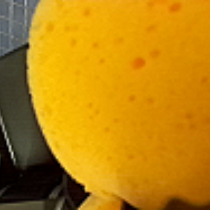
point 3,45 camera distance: 68.4 centimeters
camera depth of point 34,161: 44.3 centimeters
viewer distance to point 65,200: 33.6 centimeters
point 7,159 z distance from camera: 46.2 centimeters
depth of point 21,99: 40.1 centimeters
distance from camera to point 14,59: 37.6 centimeters
